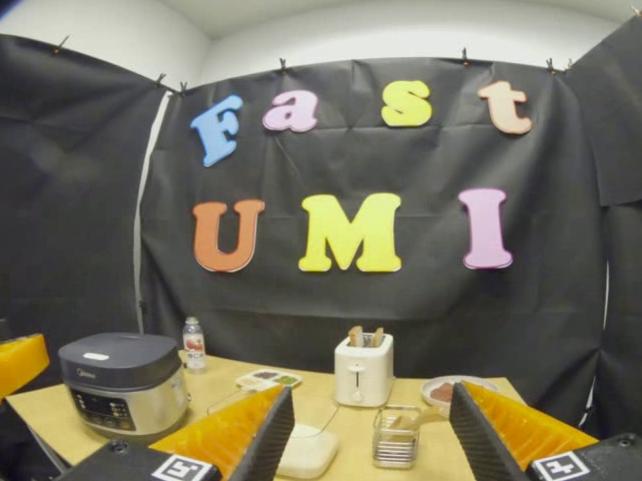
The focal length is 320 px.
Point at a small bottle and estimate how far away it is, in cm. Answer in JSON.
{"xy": [195, 340], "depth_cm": 79.9}
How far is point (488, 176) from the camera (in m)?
1.03
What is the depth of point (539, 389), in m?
0.90
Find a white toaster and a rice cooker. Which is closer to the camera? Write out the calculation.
White toaster: at (363, 363), depth ≈ 67.7 cm
Rice cooker: at (124, 368), depth ≈ 38.1 cm
Compare the depths: 38.1 < 67.7
Closer: rice cooker
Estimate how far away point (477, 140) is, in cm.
105.8
